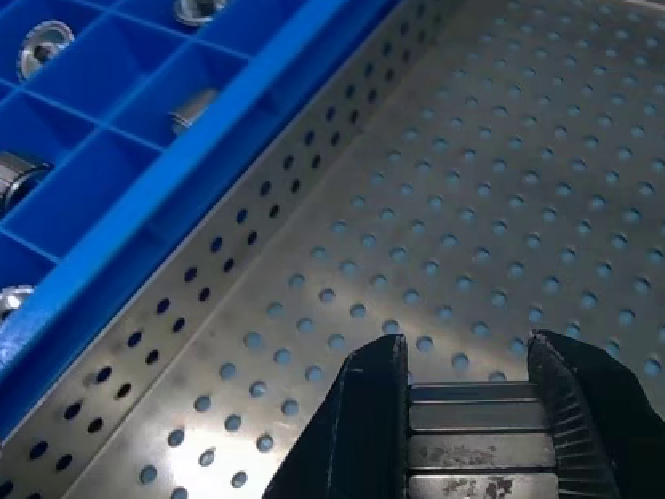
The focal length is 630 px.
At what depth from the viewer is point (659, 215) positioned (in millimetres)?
280

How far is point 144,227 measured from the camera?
0.25 m

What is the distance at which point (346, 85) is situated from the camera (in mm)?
319

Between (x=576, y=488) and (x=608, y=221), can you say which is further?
(x=608, y=221)

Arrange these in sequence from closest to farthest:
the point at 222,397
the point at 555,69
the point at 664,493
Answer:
the point at 664,493, the point at 222,397, the point at 555,69

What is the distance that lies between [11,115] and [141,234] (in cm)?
11.9

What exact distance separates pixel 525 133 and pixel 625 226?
0.243 ft

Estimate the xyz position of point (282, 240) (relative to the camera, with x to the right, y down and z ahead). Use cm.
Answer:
(-2.3, -0.4, 30.4)

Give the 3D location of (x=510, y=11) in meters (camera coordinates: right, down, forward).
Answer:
(0.107, -0.142, 0.375)

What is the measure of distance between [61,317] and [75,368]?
1.9 centimetres

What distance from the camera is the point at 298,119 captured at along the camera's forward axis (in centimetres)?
29.7

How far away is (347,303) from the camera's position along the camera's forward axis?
11.05 inches

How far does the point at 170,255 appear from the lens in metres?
0.26

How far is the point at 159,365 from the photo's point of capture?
0.893 feet

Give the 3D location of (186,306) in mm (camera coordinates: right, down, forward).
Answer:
(-61, 24, 272)

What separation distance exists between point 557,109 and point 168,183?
0.663ft

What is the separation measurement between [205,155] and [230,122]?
0.02 m

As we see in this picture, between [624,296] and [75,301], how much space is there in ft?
0.71

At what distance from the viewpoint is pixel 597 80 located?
336 millimetres

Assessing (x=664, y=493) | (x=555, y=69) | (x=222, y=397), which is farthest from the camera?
(x=555, y=69)

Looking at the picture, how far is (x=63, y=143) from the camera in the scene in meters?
0.34

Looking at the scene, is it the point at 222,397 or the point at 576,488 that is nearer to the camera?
the point at 576,488

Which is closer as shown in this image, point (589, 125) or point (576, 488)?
point (576, 488)
